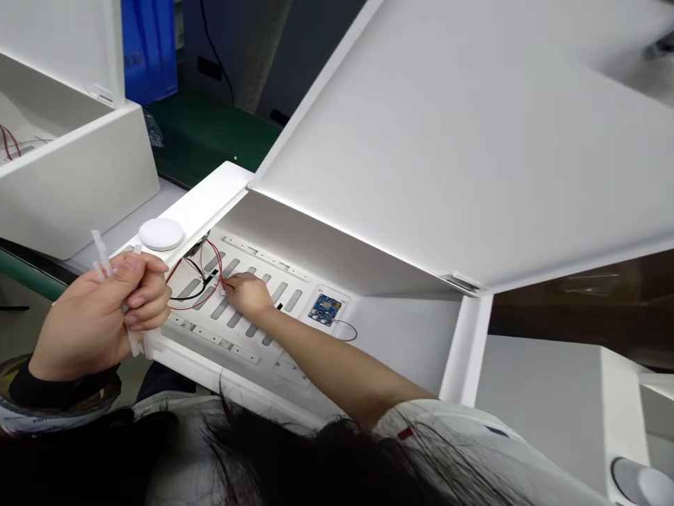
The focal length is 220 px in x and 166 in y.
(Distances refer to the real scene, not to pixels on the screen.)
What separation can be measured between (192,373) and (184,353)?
2.3 cm

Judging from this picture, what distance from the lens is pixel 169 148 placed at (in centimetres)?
46.7

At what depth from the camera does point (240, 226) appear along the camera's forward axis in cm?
47.6

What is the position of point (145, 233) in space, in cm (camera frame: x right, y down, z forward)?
(-18.0, -2.6, 16.8)

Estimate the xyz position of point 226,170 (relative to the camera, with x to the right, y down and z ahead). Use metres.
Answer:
(-0.134, -0.148, 0.264)

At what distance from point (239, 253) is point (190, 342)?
0.861 feet

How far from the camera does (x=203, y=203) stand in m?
0.23

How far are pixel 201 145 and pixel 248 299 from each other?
0.57 m

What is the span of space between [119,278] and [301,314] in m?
0.44

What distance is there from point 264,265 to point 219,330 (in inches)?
8.15

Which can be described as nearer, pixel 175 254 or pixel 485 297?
pixel 175 254

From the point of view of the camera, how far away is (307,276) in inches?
21.47

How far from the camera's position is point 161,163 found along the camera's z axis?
439mm

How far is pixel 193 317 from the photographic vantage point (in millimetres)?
373

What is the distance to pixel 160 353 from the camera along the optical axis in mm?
154

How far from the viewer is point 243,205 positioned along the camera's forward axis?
0.48 metres

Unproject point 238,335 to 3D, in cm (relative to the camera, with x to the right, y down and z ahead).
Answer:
(-18.3, 22.3, 41.8)

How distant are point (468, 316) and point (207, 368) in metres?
0.33

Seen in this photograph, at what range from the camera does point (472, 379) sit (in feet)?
1.10
